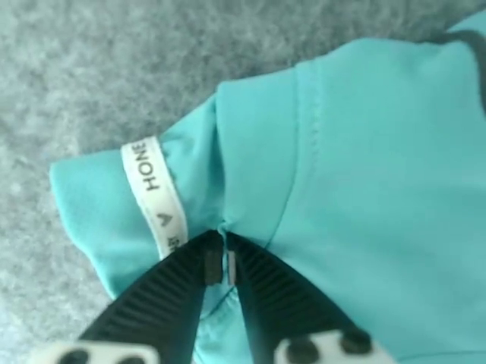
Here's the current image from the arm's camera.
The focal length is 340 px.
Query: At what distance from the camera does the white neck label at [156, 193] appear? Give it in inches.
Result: 3.9 in.
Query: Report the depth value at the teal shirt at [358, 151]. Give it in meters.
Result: 0.099 m.
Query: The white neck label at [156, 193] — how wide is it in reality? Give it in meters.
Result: 0.011 m.
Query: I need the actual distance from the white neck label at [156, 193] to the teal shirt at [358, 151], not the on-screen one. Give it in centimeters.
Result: 5.9 cm.
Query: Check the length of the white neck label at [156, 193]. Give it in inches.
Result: 1.4 in.
